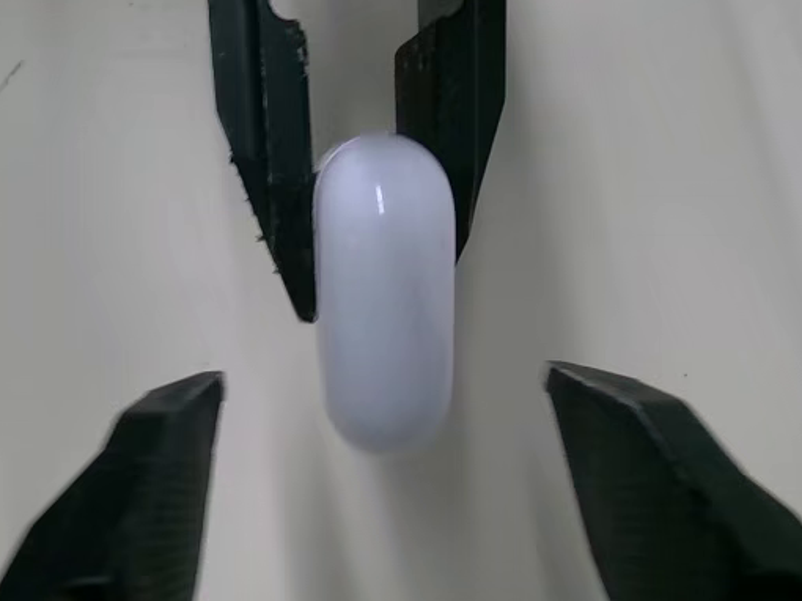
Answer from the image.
For the white earbud, the width is 2 centimetres.
In real life, the white earbud is about 5 centimetres long.
